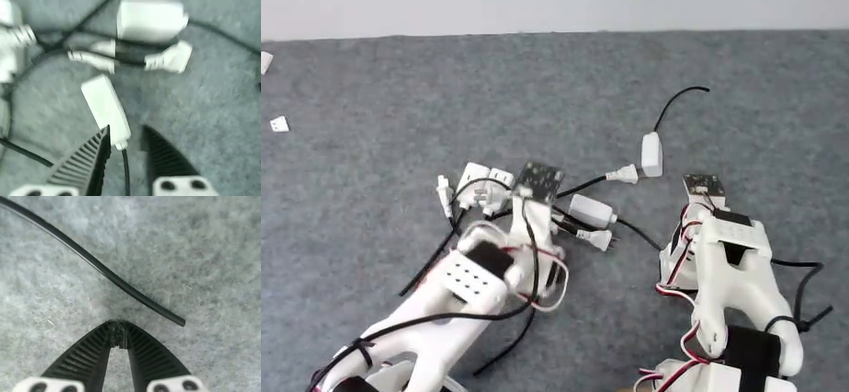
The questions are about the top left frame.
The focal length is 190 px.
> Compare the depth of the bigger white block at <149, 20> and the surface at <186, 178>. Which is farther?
the bigger white block at <149, 20>
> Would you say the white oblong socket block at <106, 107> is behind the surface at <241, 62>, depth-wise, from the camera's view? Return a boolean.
false
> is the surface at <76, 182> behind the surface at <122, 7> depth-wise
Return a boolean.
false
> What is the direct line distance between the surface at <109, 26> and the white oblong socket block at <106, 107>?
64 millimetres
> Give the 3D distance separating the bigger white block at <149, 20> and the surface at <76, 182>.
109 millimetres
